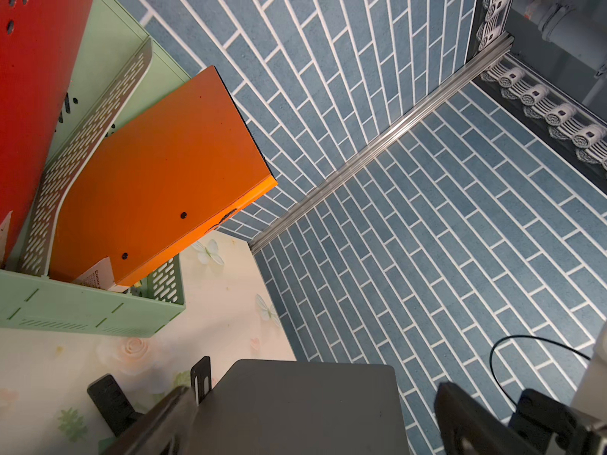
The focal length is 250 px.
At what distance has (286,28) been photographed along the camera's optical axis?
441 millimetres

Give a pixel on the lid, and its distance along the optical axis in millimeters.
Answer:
(298,405), 253 millimeters

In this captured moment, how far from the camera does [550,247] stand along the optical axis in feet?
1.78

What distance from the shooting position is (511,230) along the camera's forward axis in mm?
582

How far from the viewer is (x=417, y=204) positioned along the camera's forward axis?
697 millimetres

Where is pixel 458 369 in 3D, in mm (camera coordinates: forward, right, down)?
(571, 369, 317)

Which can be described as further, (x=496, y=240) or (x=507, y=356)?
(x=496, y=240)

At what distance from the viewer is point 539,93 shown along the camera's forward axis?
0.62m

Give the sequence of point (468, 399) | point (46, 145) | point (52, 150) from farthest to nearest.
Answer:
point (52, 150) > point (46, 145) > point (468, 399)

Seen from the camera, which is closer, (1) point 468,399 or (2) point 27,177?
(1) point 468,399

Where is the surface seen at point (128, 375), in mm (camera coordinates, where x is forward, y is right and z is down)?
(352, -239, 190)

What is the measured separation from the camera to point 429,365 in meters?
0.60

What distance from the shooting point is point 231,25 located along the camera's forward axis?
1.326ft

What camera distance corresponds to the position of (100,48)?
1.134ft

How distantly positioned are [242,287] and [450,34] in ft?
2.54

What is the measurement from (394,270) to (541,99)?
53.5 cm

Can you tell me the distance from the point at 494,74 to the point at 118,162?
2.891 feet

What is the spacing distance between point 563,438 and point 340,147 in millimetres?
672
